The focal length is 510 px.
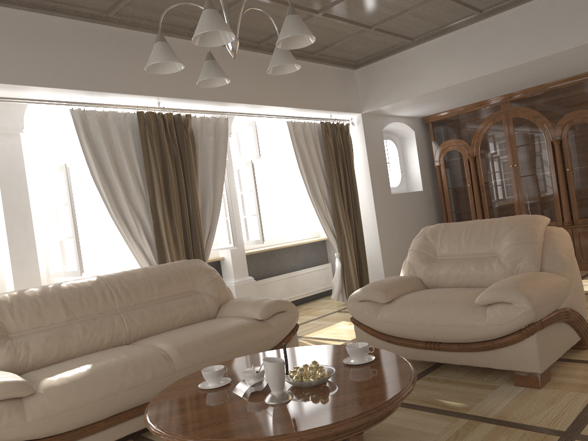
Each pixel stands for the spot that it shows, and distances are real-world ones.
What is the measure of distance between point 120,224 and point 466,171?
15.8 feet

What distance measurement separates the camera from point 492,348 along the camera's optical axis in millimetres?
2889

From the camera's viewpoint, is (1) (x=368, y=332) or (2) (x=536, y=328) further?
(1) (x=368, y=332)

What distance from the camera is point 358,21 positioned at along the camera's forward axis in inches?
194

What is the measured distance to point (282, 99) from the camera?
546 cm

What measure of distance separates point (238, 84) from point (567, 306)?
11.4 feet

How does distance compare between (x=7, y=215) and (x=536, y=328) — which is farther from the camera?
(x=7, y=215)

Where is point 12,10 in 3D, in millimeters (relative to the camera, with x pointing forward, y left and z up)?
(3615, 1999, 1490)

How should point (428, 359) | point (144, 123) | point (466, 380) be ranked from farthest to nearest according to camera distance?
point (144, 123) → point (428, 359) → point (466, 380)

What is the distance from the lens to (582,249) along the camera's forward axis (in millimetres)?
6093

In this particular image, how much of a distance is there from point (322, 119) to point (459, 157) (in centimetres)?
221

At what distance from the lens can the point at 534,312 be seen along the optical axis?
2705mm

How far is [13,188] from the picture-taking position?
13.1ft

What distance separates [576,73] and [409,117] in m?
2.12

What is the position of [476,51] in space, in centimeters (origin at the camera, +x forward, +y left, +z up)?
(533, -191, 177)

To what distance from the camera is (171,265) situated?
3805 millimetres

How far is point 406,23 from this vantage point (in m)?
5.16

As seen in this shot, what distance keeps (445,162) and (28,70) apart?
5436 millimetres

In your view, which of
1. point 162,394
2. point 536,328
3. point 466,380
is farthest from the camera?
point 466,380

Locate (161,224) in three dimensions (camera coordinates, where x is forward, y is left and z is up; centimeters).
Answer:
(439, 115, -3)

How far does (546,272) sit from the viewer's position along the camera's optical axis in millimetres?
3178

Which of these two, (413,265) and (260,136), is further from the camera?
(260,136)

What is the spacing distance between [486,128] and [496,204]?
3.32ft
